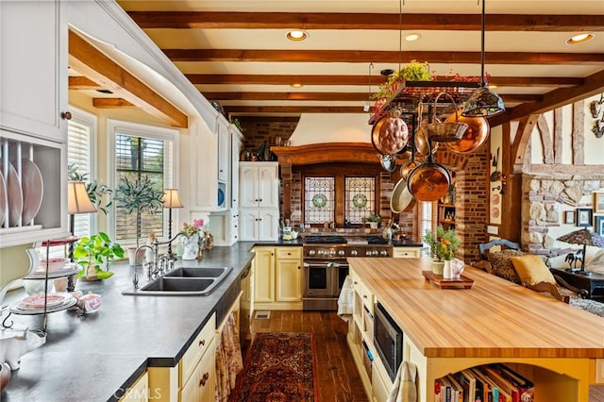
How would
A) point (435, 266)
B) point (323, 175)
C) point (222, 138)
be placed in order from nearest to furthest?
point (435, 266)
point (222, 138)
point (323, 175)

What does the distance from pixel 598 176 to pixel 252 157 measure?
517cm

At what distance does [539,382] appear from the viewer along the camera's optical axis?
161cm

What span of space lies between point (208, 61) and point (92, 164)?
147 cm

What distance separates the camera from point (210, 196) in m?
3.64

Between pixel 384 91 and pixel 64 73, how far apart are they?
6.67 ft

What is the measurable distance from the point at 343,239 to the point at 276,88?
2.42 meters

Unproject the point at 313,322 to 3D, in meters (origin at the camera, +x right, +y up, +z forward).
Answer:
(0.15, -1.56, 4.15)

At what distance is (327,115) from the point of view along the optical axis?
5059mm

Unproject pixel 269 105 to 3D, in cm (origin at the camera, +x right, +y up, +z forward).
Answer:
(-48, 141, 476)

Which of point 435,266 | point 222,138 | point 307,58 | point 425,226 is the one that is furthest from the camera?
point 425,226

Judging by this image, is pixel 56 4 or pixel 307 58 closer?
pixel 56 4

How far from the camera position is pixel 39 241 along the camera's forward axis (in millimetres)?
1109

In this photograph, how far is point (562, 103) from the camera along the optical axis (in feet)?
12.8

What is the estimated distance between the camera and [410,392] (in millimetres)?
1464

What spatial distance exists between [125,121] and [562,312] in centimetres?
384

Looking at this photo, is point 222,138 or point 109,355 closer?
point 109,355

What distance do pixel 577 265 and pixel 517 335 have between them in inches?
175

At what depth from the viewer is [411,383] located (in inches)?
58.2

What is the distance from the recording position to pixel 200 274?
9.42 ft

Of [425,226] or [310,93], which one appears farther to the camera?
[425,226]

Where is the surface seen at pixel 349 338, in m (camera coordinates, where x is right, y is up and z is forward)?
(0.51, -1.46, 3.44)

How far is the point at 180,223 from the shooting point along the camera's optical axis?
12.2ft
